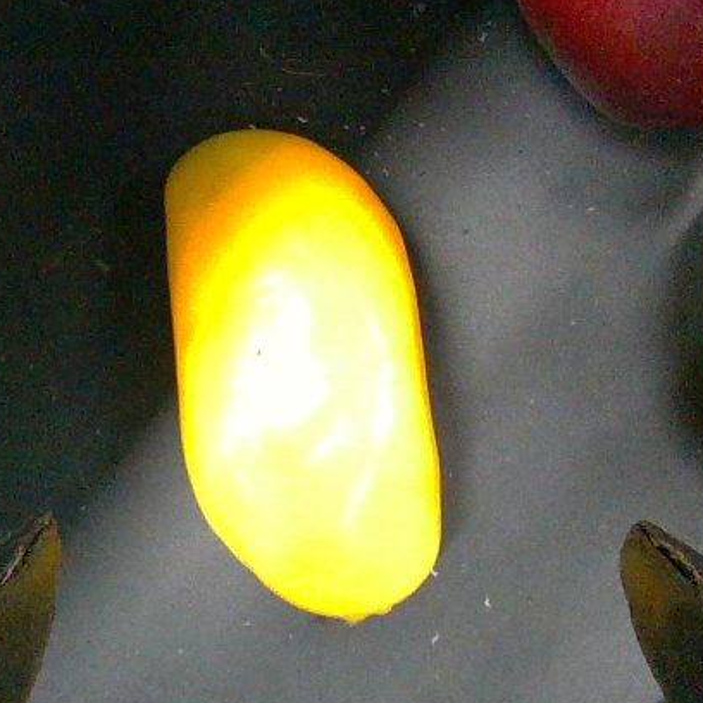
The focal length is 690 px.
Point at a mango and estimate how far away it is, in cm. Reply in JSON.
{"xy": [298, 371], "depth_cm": 14.4}
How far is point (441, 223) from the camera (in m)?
0.18
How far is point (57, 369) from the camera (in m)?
0.21
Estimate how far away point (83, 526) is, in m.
0.21
